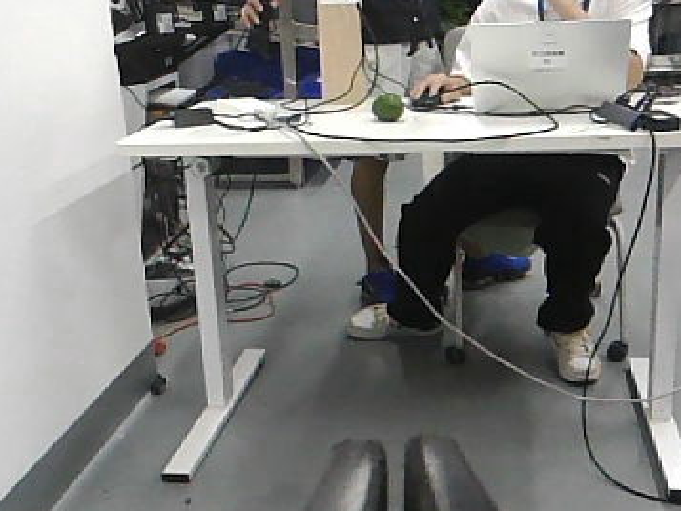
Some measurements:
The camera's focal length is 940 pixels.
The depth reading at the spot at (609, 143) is 6.0 feet.
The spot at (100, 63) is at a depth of 7.4 feet.
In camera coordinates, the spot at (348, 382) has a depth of 8.5 feet.
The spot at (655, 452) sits 6.9 feet from the camera.
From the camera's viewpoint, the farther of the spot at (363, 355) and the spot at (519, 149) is the spot at (363, 355).
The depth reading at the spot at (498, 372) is 8.5 feet.
